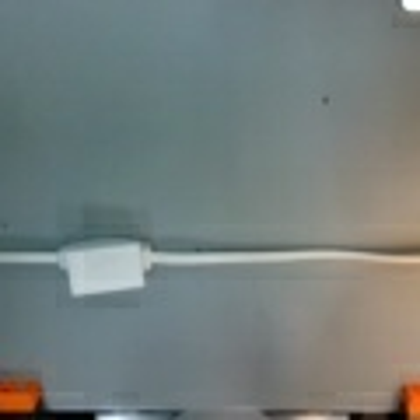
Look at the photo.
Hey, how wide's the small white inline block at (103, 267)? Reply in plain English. A gripper closing on the small white inline block at (103, 267) needs an opening of about 3 centimetres.
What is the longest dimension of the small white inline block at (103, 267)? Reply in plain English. In real life, the small white inline block at (103, 267) is about 5 centimetres long.
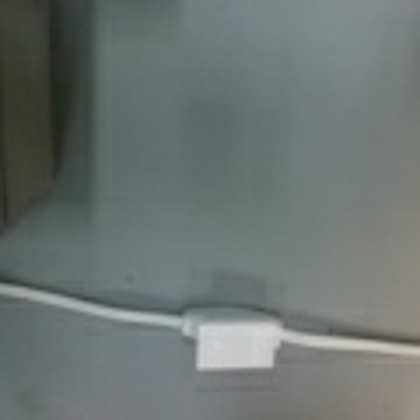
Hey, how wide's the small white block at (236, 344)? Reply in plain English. A gripper closing on the small white block at (236, 344) needs an opening of about 3 centimetres.
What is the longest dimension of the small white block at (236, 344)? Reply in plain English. In real life, the small white block at (236, 344) is about 5 centimetres long.
